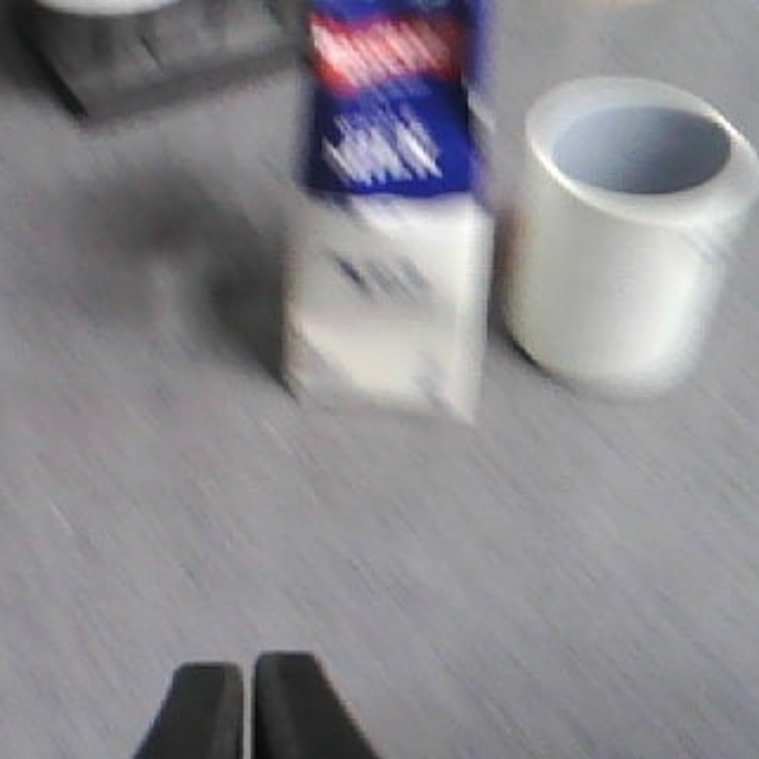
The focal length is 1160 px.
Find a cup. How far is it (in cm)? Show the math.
Position in the image: (627, 232)
Edge pixels: (560, 377), (669, 86)
Size in the image = √((669 − 560)² + (377 − 86)²) = 311 px
Physical size ≈ 12.7 cm
Depth = focal length × physical size / size in the image = 1160 × 12.7 / 311 = 47.4 cm
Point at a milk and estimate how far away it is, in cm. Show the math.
Position in the image: (393, 185)
Edge pixels: (302, 162), (483, 174)
Size in the image = √((483 − 302)² + (174 − 162)²) = 181 px
Physical size ≈ 6.4 cm
Depth = focal length × physical size / size in the image = 1160 × 6.4 / 181 = 41.0 cm
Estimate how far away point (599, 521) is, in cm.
44.9
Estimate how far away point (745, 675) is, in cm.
40.2
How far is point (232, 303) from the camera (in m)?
0.55
